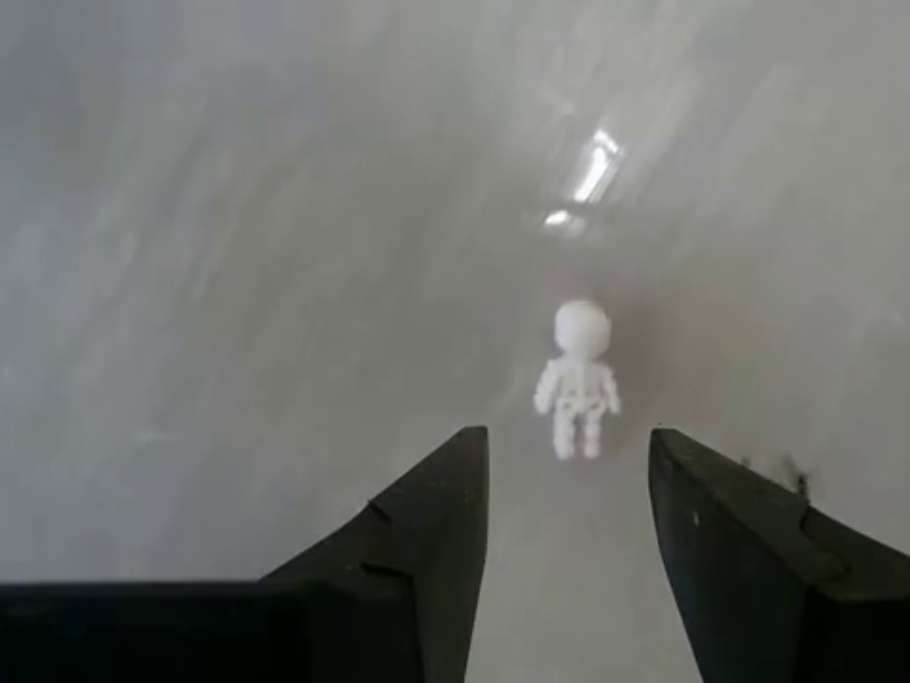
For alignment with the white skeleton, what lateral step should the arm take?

right: 0.4 cm

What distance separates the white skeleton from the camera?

14.3 cm

